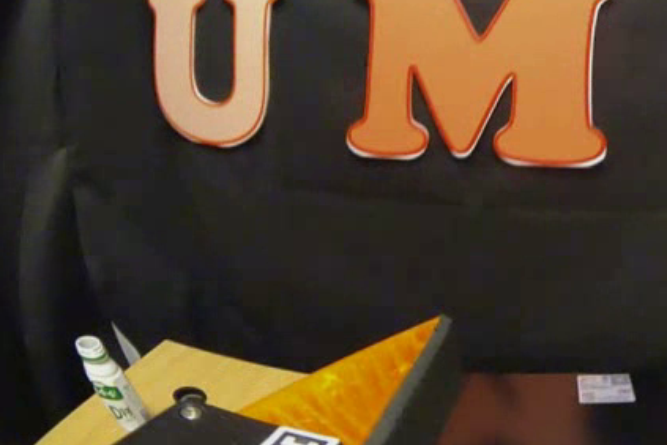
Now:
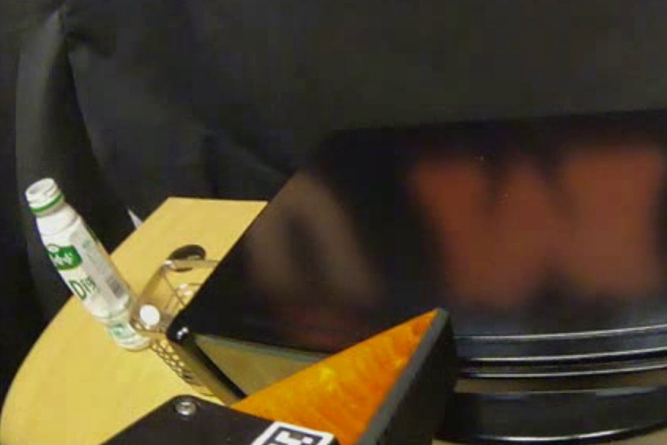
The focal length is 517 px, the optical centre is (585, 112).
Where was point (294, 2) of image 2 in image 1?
[284, 215]
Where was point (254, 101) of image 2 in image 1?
[242, 284]
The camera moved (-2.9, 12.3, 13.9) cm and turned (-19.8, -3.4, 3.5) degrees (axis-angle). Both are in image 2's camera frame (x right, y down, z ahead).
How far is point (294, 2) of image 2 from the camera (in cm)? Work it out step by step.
In image 1: (284, 215)
Lens distortion: too large to triangulate
Estimated depth ~ 57.2 cm
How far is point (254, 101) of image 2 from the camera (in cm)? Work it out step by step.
In image 1: (242, 284)
Lens distortion: too large to triangulate
Estimated depth ~ 64.1 cm
